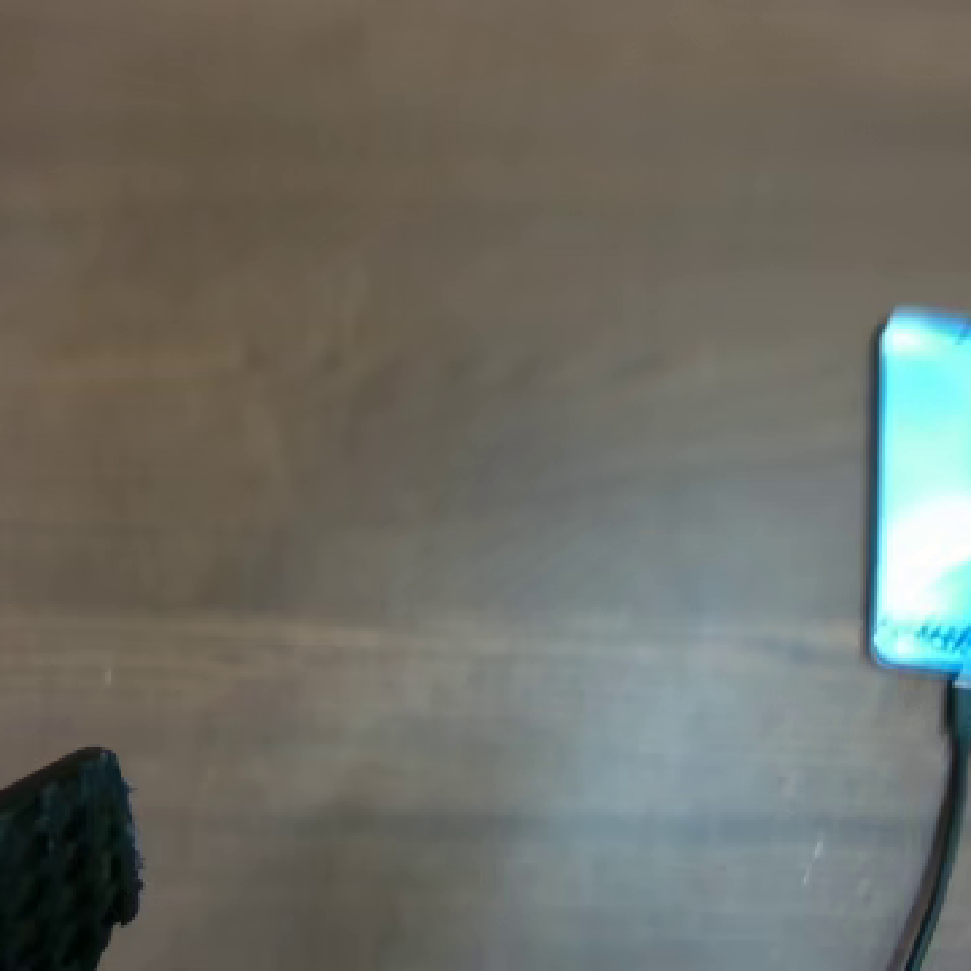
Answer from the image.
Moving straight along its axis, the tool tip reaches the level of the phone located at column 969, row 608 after twenty-two centimetres.
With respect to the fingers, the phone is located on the right.
